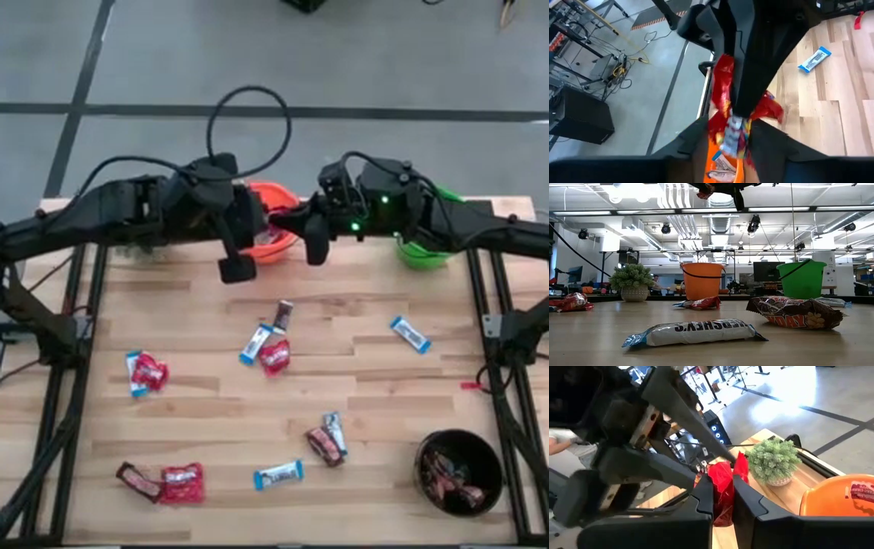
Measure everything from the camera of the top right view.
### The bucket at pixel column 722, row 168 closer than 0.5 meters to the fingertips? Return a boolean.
True

